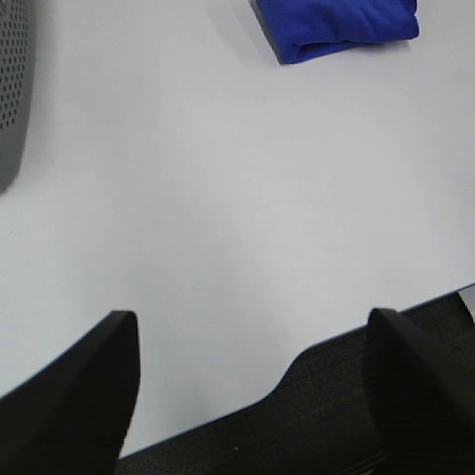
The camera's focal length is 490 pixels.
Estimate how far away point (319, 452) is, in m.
1.11
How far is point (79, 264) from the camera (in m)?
0.42
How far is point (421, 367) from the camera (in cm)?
8.9
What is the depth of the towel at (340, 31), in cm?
54.5
